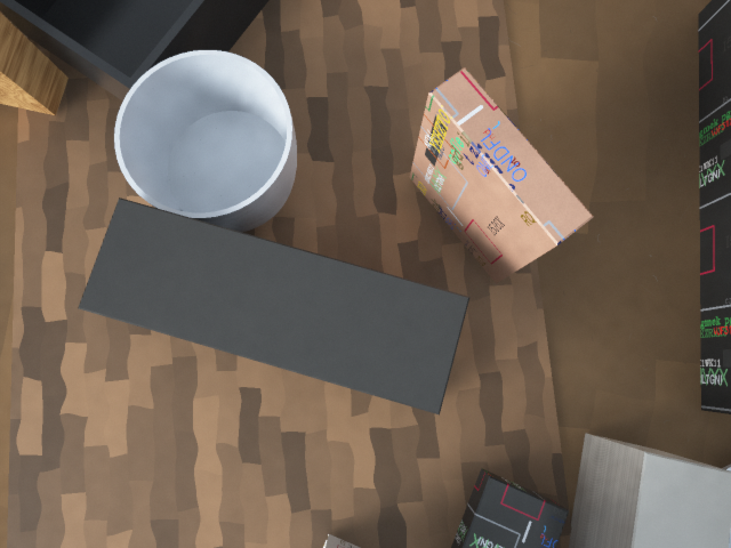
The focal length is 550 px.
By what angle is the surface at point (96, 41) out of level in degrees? Approx. 0°
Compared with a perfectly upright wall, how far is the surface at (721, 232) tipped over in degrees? Approx. 0°
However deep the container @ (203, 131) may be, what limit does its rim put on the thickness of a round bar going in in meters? Approx. 0.09 meters
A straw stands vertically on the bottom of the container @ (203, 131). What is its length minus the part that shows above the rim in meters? Approx. 0.05 meters
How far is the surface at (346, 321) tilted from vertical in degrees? Approx. 90°
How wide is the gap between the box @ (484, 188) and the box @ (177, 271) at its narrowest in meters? Approx. 0.03 meters
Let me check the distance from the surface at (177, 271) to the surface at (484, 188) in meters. Approx. 0.15 meters
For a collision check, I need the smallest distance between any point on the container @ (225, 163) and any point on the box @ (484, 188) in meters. Approx. 0.06 meters
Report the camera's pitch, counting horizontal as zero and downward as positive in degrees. Approx. 81°
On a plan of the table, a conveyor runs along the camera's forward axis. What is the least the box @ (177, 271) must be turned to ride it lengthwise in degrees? Approx. 73°
